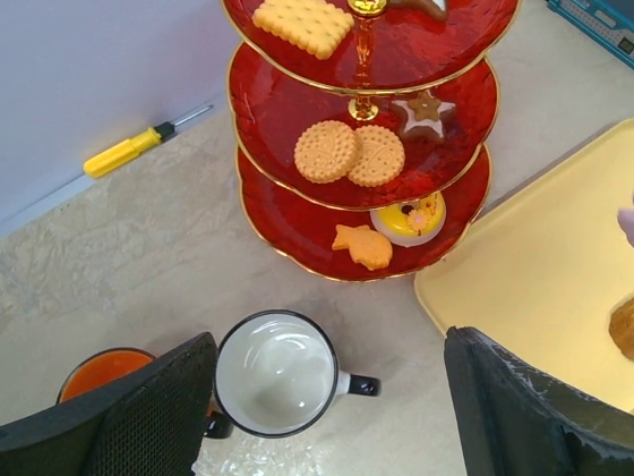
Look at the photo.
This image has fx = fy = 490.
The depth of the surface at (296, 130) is 36.4 cm.
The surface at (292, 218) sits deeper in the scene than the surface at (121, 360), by 8.6 cm.
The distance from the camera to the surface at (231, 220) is 48.6 cm.
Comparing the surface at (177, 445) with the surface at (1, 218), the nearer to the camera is the surface at (177, 445).
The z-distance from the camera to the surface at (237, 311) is 45.7 cm.
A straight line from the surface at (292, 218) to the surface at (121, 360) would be 18.6 cm long.
